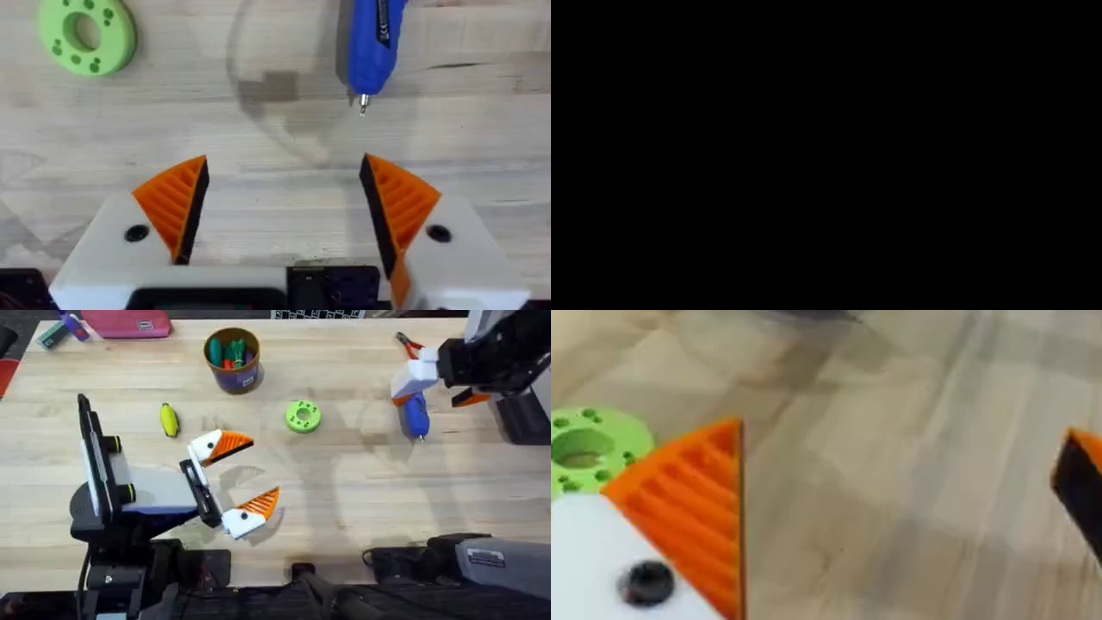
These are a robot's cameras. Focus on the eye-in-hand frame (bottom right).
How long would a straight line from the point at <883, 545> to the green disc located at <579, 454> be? About 18.9 centimetres.
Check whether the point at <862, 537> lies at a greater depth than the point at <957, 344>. No
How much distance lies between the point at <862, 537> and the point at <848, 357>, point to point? About 19.4 centimetres, straight-line.
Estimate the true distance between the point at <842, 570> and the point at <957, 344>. Somewhere around 27.4 centimetres.
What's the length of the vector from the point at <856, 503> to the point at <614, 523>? Roughly 28.7 centimetres in a straight line.
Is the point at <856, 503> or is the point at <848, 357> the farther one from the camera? The point at <848, 357> is farther.
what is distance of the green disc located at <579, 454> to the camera Roughly 41.7 centimetres.
